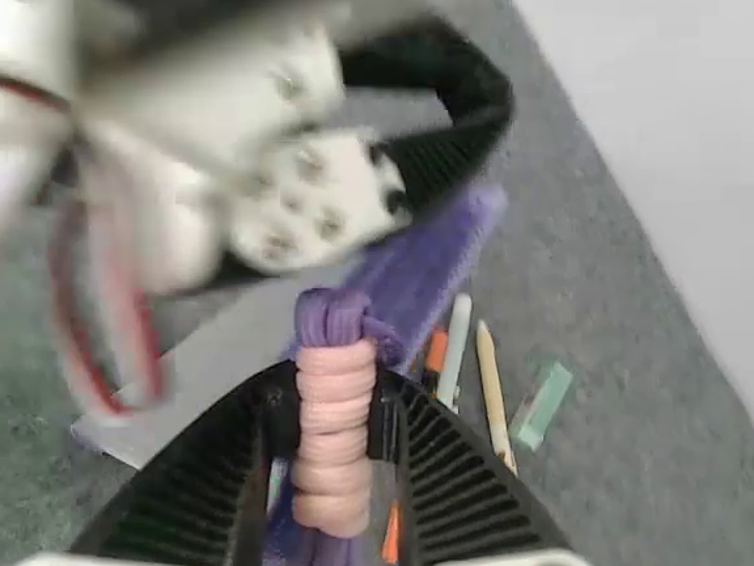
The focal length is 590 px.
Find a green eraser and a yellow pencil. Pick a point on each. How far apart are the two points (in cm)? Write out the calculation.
Green eraser: at (537, 412), depth ≈ 38.0 cm
Yellow pencil: at (492, 396), depth ≈ 37.9 cm
Difference in the image plane ≈ 3.0 cm
Depth difference = 38.0 − 37.9 = 0.1 cm
Straight-line distance = √(difference in the image plane² + depth difference²) = √(3.0² + 0.1²) = 3.0 cm
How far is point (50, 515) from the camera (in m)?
0.283
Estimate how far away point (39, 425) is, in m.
0.288
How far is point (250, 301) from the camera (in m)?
0.338
